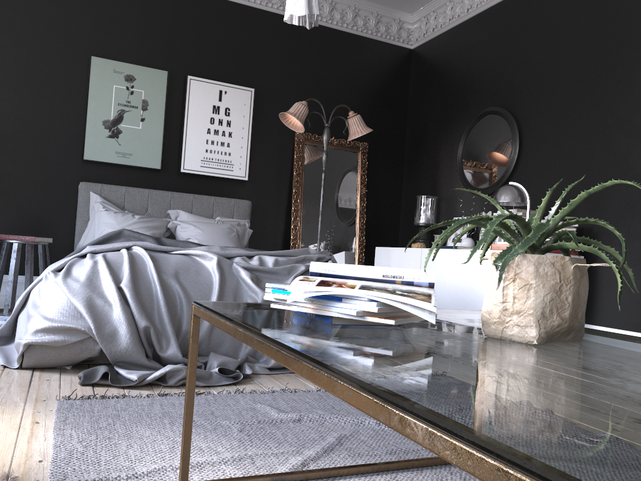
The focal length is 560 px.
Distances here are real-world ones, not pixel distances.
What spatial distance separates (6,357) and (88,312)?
1.97ft

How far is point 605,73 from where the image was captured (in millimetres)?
4600

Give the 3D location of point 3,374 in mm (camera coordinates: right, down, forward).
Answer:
(-1632, 631, 2857)

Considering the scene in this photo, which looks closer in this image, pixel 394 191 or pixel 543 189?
pixel 543 189

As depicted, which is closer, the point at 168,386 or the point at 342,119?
the point at 168,386

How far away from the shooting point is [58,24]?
553 centimetres

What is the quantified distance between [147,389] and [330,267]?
1.73 metres

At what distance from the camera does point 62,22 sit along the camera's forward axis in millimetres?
5544

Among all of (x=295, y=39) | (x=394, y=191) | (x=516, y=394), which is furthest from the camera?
(x=394, y=191)

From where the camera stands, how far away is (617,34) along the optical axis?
4.52 meters

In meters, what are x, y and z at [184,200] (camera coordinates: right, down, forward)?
(-1.45, -0.55, 5.92)

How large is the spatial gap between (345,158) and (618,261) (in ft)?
11.3

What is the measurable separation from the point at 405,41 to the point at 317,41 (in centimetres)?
124

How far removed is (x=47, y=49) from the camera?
18.0 ft

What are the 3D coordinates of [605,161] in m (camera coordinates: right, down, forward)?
(2.33, -0.73, 4.54)

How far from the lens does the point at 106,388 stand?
8.96ft

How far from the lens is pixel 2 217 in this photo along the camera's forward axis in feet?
17.6

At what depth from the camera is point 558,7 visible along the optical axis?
5.10 meters

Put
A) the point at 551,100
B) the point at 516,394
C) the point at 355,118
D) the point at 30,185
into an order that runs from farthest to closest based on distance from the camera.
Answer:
the point at 355,118
the point at 30,185
the point at 551,100
the point at 516,394

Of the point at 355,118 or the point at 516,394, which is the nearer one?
the point at 516,394

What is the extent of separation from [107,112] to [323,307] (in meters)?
5.20

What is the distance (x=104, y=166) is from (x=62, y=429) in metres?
4.17

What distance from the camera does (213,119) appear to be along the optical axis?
615 centimetres
